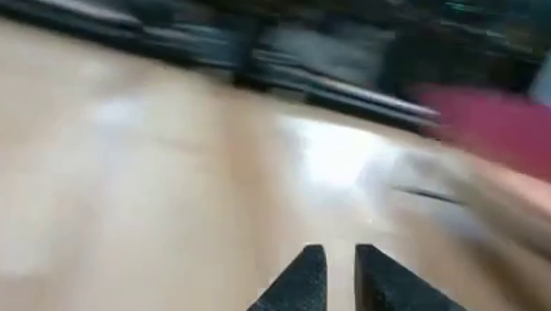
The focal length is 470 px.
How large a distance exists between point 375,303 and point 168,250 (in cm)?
22.5

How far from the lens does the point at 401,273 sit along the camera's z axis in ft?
0.279

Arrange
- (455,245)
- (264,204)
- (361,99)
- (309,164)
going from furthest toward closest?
1. (361,99)
2. (309,164)
3. (455,245)
4. (264,204)

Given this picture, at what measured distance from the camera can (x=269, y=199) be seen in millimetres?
389

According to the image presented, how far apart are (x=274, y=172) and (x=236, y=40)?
269 millimetres

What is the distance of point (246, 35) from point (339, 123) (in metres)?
0.175

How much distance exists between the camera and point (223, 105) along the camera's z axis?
0.552 meters

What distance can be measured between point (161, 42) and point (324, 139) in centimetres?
23.8

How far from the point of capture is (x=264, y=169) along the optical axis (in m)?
0.439

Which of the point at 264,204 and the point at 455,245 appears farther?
the point at 455,245

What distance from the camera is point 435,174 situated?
46.1cm

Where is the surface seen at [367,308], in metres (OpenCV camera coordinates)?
(0.018, 0.031, 0.090)

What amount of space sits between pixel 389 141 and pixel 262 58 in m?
0.214

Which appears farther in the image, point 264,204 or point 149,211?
point 264,204

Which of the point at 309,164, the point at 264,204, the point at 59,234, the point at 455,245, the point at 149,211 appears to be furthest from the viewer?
the point at 309,164

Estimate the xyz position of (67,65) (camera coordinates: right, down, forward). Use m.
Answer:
(-0.214, -0.093, 0.496)

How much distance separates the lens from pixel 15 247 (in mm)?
252

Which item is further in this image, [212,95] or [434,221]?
[212,95]

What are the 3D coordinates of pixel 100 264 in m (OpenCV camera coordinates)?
(-0.097, 0.061, 0.260)

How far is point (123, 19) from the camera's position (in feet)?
1.933

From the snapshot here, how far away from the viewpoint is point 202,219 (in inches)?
13.01

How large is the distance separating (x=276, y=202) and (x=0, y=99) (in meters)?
0.238

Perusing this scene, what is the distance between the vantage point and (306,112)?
25.02 inches
